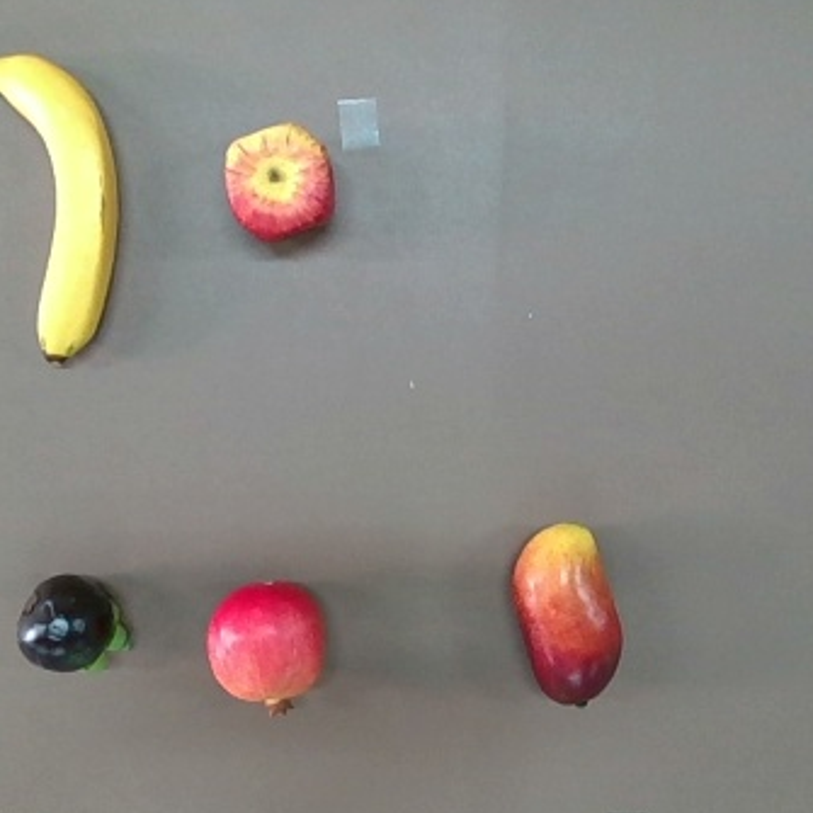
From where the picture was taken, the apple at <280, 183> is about 54.6 cm away.
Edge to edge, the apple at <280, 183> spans 6.4 cm.
